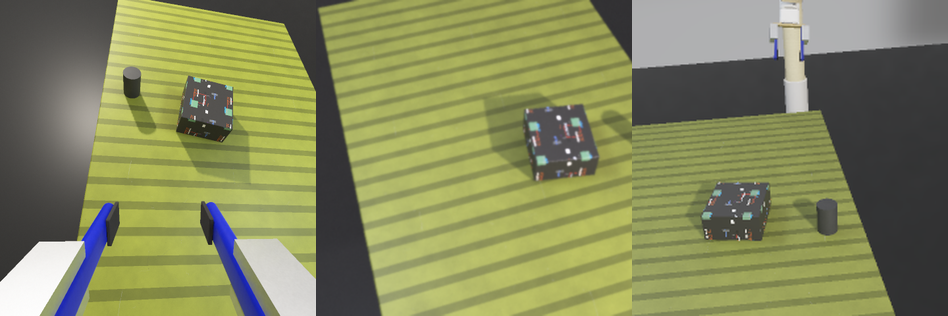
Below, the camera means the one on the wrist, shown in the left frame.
1. The cylinder, left of the hand or right of it?
Left
2. For a straight-on approach to the box, what lateral and vertical repositioning does the gripper need first?
104 mm to the right, 75 mm up
3. Up or down relative to the camera picture to get the arm pointing at the cylinder?
Up
4. Give me the range from the camera to the cylinder.
457 mm
